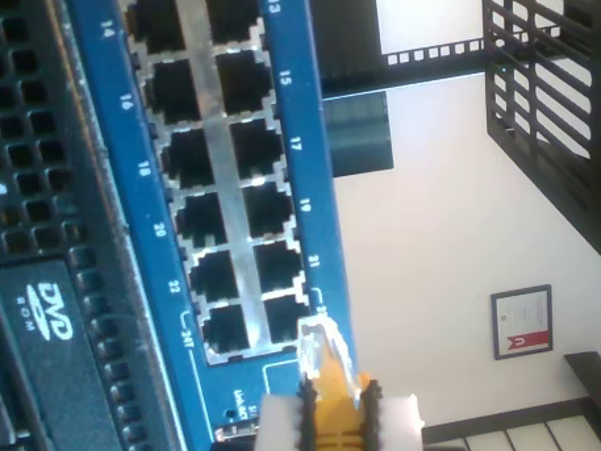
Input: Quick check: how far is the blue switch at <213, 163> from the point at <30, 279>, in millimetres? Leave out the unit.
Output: 42
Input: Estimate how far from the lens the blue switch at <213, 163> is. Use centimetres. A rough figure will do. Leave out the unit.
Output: 17
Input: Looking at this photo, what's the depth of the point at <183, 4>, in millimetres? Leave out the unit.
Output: 152
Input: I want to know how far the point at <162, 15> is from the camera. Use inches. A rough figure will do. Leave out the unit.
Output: 6
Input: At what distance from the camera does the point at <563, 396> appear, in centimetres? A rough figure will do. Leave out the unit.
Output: 473
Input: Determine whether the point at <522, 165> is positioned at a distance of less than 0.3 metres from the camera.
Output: no
